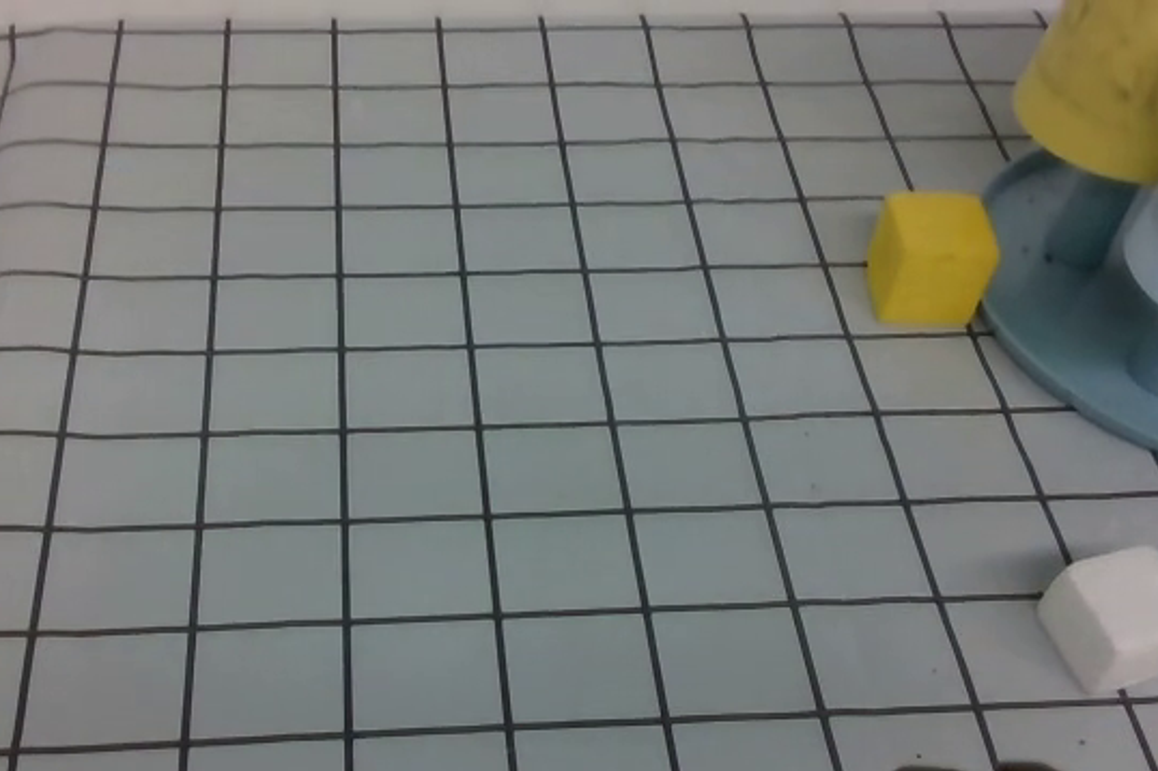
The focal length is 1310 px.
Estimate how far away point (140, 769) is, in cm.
41.7
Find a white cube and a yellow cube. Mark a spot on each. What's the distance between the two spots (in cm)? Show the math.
White cube: pixel (1109, 621), depth ≈ 43.5 cm
Yellow cube: pixel (928, 255), depth ≈ 53.0 cm
Offset in the image plane ≈ 14.3 cm
Depth offset = 53.0 - 43.5 = 9.5 cm
Distance = √(offset in the image plane² + depth offset²) = √(14.3² + 9.5²) = 17.2 cm
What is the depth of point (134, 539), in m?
0.472
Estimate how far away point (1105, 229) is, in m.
0.560
